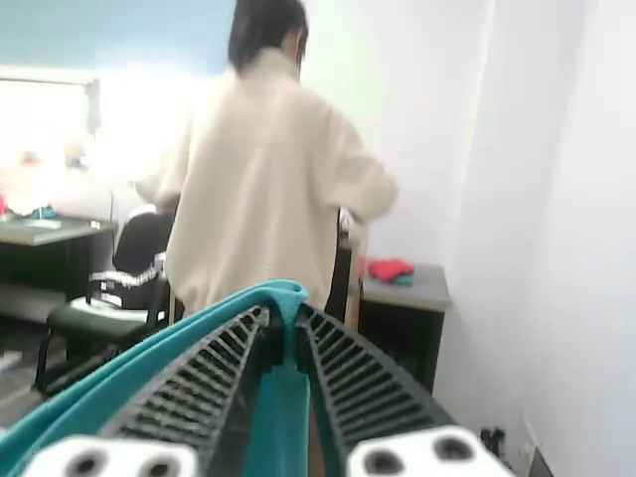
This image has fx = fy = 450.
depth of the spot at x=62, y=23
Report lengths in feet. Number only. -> 7.5
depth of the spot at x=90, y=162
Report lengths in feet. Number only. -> 8.1
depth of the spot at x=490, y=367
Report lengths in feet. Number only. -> 6.0
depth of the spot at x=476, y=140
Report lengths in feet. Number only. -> 5.7
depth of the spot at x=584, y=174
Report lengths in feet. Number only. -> 4.4
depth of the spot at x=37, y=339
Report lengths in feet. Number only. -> 7.9
